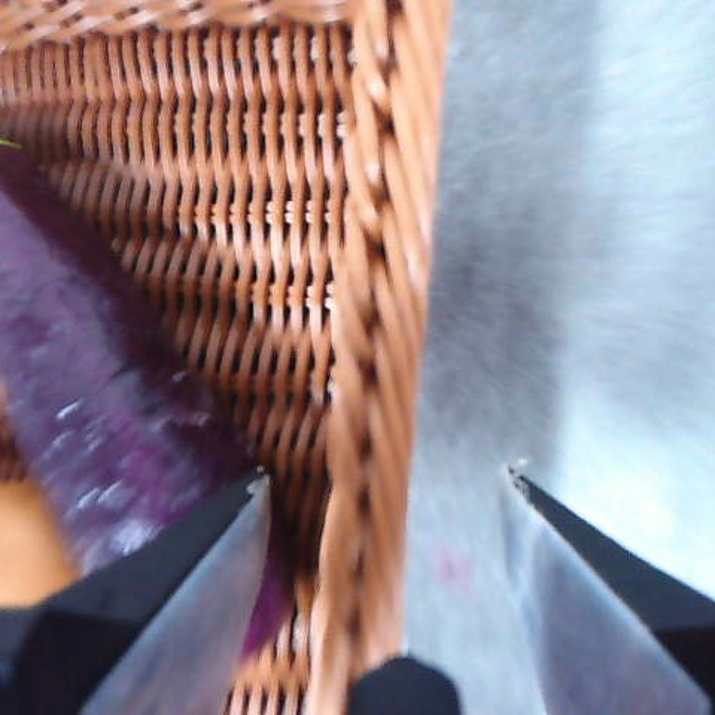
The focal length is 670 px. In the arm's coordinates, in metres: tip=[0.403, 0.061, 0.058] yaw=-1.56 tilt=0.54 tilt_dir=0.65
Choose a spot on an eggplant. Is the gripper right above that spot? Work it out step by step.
Eggplant: pixel (72, 388)
Where the gripper would land: (395, 484)
Error right in the picture ≈ -0.074 m
Error up in the picture ≈ 0.019 m
Picture right, in the arm's axes = (cos(yaw), sin(yaw)) = (cos(-1.56), sin(-1.56)) = (0.011, -1.000)
Picture up, in the arm's axes = (-sin(yaw), cos(yaw)) = (1.000, 0.011)
Move = error right × picture right + error up × picture up = -0.074 × (0.011, -1.000) + 0.019 × (1.000, 0.011) = (0.018, 0.074) m
Goal = tip + move = (0.403, 0.061) + (0.018, 0.074) = (0.421, 0.135) m
Distance to move = √(0.018² + 0.074²) = 0.076 m
Lined up (within 0.02 m)? 0.076 ≥ 0.02, so no
